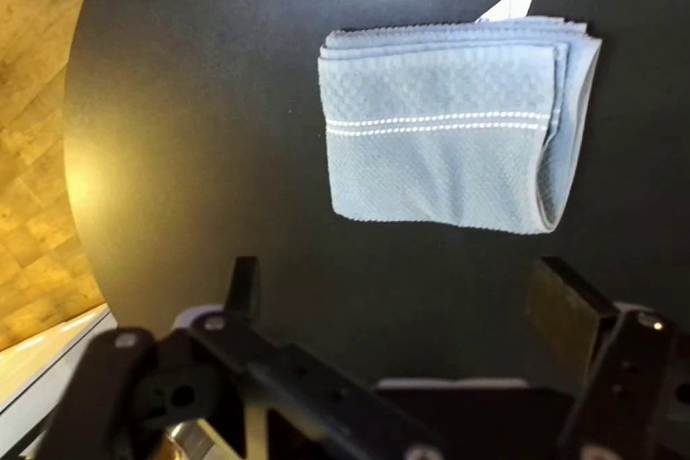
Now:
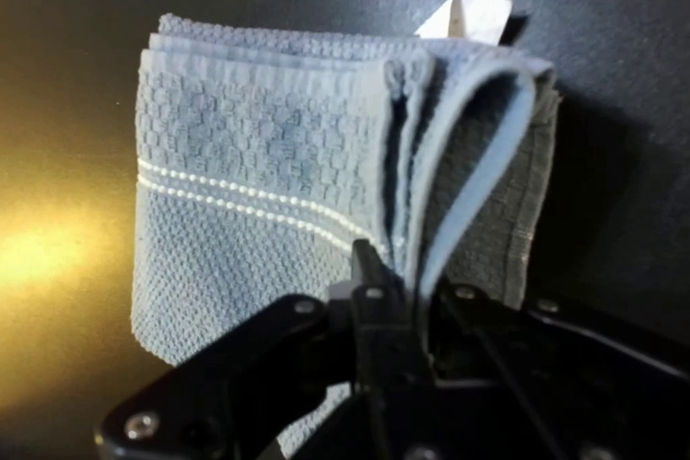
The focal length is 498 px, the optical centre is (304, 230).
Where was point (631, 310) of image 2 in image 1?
[623, 154]
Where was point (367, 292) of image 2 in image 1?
on the gripper
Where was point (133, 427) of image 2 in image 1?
on the gripper
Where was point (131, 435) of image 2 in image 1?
on the gripper
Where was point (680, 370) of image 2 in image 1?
on the gripper
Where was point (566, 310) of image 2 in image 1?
on the gripper
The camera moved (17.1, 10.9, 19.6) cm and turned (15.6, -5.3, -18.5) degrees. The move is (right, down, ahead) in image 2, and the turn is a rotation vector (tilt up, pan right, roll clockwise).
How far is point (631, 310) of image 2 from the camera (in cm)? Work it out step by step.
In image 1: (623, 154)
Lens distortion: small
With the camera's turn undone = (623, 154) rotated by (-15.6, 5.3, 18.5) degrees = (687, 411)
Parallax in y = 411 - 310 = 101 px
Pixels from centre = 411 - 230 = 181 px
Depth = (focal length * move down - pixels from centre * move ahead) / parallax = (498 * 10.9 - 181 * 19.6) / 101 = (5428.2 - 3547.6) / 101 = 1880.6 / 101 = 18.6 cm
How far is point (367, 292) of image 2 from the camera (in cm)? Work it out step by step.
In image 1: it moves with the camera, so can't triangulate
Depth by eye: about 12.9 cm
